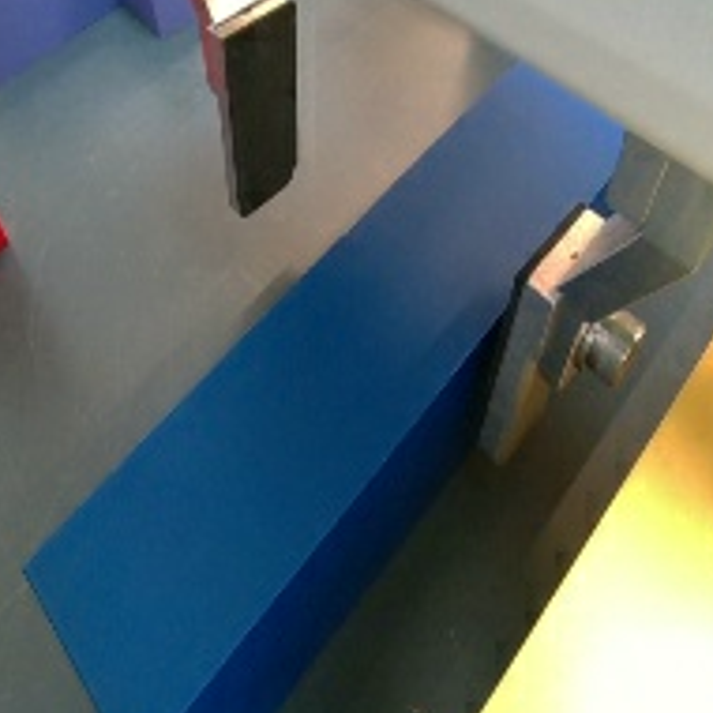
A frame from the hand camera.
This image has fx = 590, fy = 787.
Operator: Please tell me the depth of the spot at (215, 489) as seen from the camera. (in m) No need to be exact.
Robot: Close to 0.11 meters.
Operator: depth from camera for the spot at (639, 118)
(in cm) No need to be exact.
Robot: Looks like 6 centimeters.
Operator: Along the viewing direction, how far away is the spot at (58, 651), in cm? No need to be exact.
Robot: 13 centimeters.
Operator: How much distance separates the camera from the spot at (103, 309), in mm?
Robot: About 178 millimeters.
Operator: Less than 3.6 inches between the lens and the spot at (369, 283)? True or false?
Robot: False
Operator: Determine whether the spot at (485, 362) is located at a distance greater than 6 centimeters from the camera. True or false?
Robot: True
